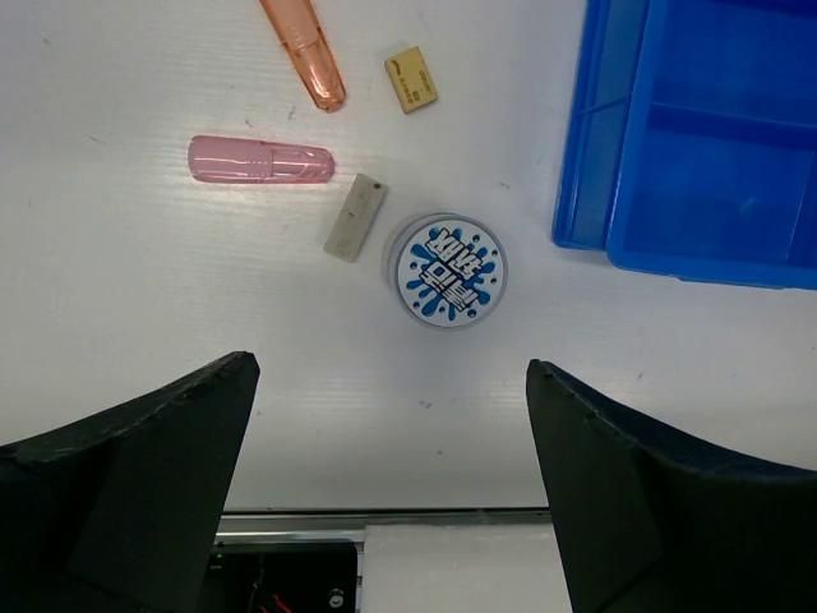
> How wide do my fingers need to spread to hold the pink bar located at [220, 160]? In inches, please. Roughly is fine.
1
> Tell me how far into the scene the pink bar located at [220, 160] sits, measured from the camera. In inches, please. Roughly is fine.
12
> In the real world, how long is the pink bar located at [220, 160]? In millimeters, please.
85
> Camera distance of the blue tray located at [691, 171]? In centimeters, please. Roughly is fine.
34
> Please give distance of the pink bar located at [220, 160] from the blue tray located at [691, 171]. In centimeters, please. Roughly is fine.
31
